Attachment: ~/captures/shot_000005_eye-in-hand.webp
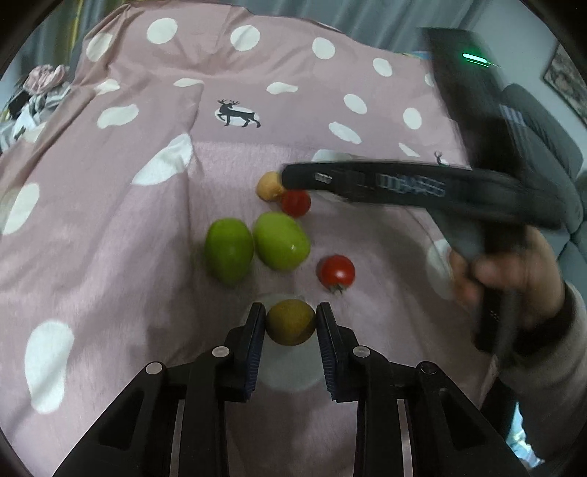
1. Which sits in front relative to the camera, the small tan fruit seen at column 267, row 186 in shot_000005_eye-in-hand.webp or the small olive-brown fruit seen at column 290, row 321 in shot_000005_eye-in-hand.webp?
The small olive-brown fruit.
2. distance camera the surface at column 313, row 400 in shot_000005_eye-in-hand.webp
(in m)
0.125 meters.
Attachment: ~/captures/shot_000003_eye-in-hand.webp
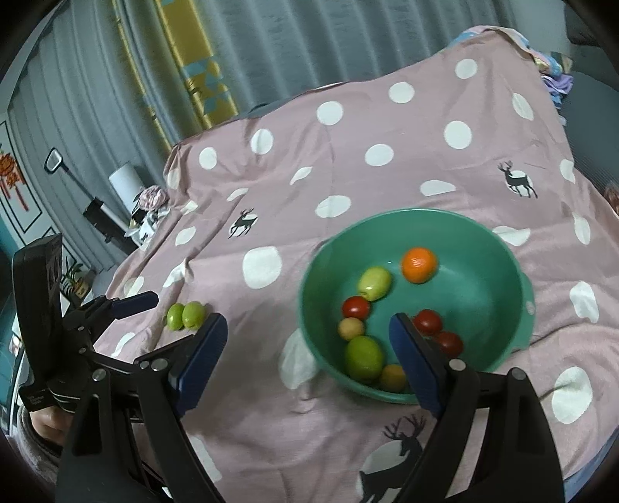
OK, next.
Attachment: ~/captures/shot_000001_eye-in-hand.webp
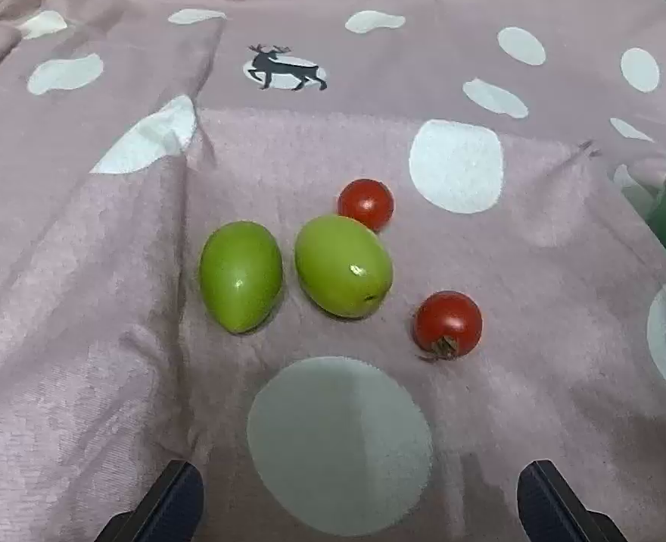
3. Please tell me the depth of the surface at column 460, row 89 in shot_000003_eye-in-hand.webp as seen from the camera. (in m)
0.382 meters.
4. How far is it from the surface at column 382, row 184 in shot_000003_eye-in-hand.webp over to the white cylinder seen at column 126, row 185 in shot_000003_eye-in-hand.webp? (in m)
1.281 meters.
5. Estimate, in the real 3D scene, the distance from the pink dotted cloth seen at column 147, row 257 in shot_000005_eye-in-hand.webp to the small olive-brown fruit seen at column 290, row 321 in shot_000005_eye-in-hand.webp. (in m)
0.095 meters.
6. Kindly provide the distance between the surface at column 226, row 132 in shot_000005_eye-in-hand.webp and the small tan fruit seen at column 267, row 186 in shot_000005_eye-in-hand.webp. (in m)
0.121 meters.
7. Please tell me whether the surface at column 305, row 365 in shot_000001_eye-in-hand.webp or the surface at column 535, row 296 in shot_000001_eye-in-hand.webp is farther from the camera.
The surface at column 535, row 296 in shot_000001_eye-in-hand.webp.
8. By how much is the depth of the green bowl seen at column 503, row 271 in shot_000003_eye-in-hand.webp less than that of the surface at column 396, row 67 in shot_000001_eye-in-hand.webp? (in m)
0.240 meters.
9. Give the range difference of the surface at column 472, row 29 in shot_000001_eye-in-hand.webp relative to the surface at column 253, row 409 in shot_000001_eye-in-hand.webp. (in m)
0.363 meters.
